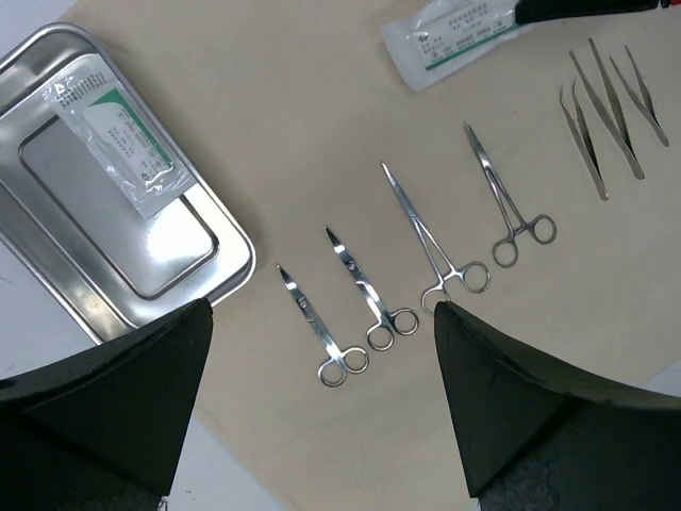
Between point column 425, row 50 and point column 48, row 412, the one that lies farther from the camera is point column 425, row 50.
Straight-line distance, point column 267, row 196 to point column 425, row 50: 18 centimetres.
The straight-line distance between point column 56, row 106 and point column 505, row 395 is 39 centimetres.
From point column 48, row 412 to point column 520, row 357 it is 9 centimetres.
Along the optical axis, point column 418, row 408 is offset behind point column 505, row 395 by 34 centimetres.
